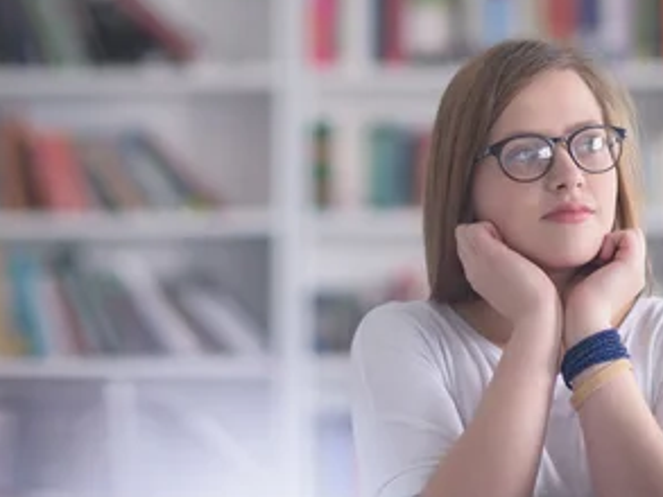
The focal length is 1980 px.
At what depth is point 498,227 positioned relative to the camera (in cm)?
164

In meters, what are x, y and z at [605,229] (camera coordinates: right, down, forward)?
(0.22, -0.02, 1.63)

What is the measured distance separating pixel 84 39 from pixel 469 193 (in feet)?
11.8

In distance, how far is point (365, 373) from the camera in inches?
66.7

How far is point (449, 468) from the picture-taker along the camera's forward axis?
1.51 meters

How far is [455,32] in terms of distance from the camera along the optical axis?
5144mm

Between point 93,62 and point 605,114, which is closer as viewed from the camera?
point 605,114

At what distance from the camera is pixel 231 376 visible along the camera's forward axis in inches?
201

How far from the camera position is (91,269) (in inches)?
203

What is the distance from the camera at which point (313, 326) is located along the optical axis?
5.14 m

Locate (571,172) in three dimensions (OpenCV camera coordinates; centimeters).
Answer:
(19, -6, 158)

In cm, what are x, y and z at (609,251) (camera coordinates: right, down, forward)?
(23, 0, 165)

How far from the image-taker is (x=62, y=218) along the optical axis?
510 centimetres

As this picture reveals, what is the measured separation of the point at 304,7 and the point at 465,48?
0.43m

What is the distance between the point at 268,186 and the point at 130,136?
404 mm

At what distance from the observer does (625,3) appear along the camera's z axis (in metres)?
5.13

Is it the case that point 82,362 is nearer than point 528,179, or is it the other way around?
point 528,179

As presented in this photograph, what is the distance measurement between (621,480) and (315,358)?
12.0ft

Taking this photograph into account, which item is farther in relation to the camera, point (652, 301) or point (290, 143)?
point (290, 143)

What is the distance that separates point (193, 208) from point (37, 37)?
62 cm

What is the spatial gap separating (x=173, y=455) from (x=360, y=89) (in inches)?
48.3
